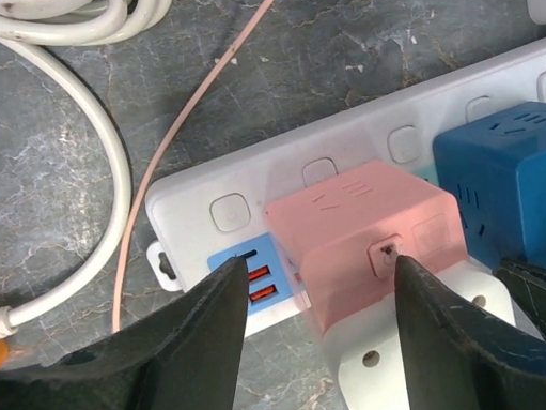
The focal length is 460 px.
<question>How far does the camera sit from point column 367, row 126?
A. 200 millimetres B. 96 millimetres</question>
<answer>A</answer>
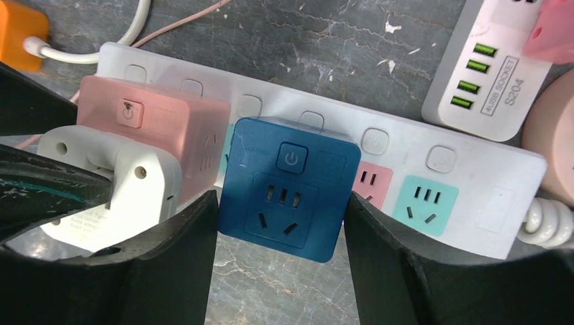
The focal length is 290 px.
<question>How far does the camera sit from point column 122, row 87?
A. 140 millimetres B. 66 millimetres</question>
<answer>A</answer>
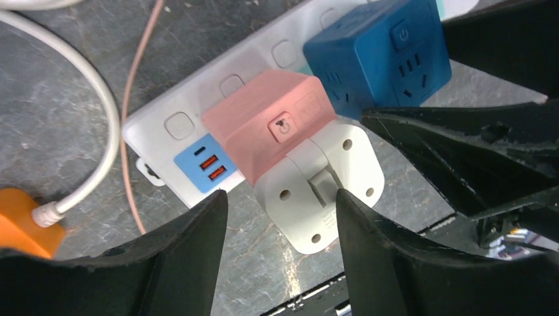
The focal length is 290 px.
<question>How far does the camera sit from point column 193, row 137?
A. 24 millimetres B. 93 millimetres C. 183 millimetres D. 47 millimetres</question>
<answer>C</answer>
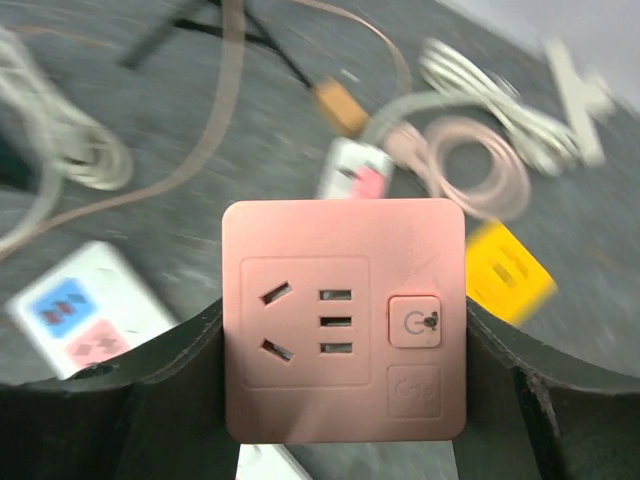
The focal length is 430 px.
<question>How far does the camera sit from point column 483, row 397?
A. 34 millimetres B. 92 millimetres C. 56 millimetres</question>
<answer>B</answer>
